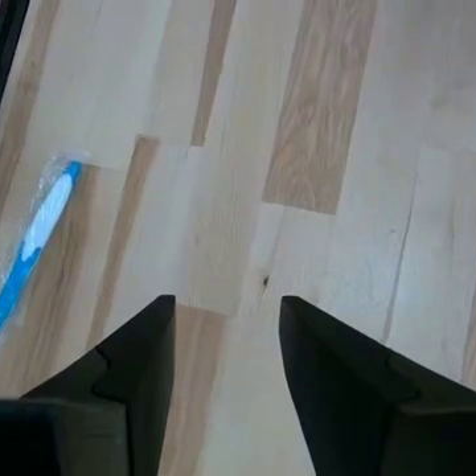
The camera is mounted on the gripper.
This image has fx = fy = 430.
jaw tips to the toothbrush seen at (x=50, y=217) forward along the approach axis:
0.16 m.
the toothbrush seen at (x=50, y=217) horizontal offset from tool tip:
Left: 0.10 m.
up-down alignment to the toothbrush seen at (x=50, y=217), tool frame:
Down: 0.03 m.
